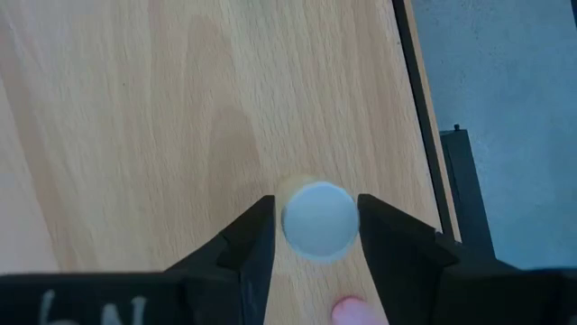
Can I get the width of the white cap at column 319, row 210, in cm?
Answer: About 2.6 centimetres
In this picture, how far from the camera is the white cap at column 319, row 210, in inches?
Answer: About 3.8 inches
